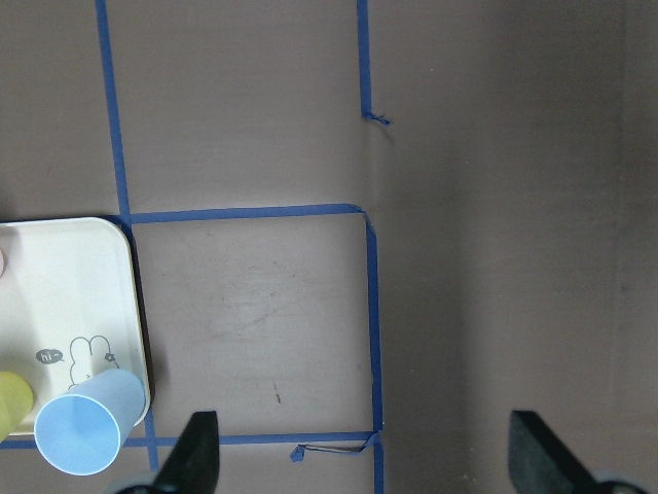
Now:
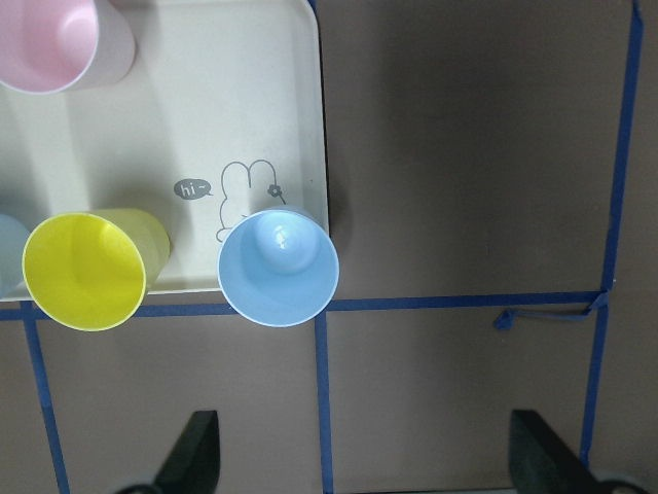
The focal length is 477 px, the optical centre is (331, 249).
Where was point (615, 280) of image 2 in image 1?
[384, 423]
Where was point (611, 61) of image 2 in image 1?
[353, 261]
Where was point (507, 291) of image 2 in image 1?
[297, 431]
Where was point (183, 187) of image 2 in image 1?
[42, 355]
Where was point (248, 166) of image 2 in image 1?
[89, 340]
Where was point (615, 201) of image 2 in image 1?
[373, 362]
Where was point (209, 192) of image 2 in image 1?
[61, 359]
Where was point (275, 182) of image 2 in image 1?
[109, 351]
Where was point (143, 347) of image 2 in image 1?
[18, 473]
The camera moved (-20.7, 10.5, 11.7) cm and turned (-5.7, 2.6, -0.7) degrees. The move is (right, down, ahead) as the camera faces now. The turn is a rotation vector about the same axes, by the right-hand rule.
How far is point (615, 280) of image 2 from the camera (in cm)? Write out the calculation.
Match in image 1: (384, 423)
Lens distortion: small
Corrected for the turn = (384, 423) rotated by (5.7, -2.6, 0.7) degrees = (359, 371)
Disparity in x = 359 − 615 = -256 px
Pixels from centre = 359 − 331 = 28 px
Depth = (focal length × move right − pixels from centre × move ahead) / disparity = (477 × (-20.7) − 28 × 11.7) / (-256) = (-9873.9 − 327.6) / (-256) = -10201.5 / (-256) = 39.8 cm
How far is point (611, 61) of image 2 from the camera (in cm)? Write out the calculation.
Match in image 1: (353, 261)
Lens distortion: small
Corrected for the turn = (353, 261) rotated by (5.7, -2.6, 0.7) degrees = (331, 214)
Disparity in x = 331 − 611 = -280 px
Pixels from centre = 331 − 331 = 0 px
Depth = (focal length × move right − pixels from centre × move ahead) / disparity = (477 × (-20.7) − 0 × 11.7) / (-280) = (-9873.9 − 0) / (-280) = -9873.9 / (-280) = 35.3 cm
